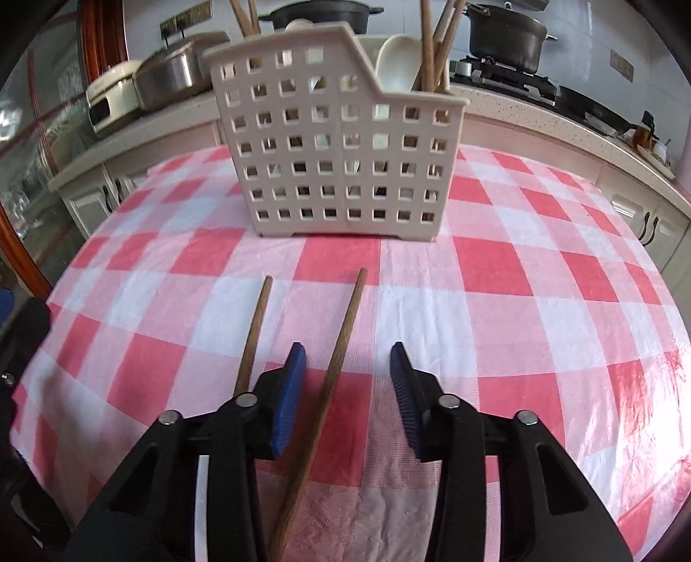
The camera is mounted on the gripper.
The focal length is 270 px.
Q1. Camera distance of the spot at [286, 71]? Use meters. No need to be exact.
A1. approx. 0.11 m

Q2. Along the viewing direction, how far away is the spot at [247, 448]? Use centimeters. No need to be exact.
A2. approx. 6 cm

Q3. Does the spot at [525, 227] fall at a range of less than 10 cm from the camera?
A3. no

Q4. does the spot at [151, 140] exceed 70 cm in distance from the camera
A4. no

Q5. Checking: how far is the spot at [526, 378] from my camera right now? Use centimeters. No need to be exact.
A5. approx. 12 cm

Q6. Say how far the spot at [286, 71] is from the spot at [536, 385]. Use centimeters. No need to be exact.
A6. approx. 22 cm

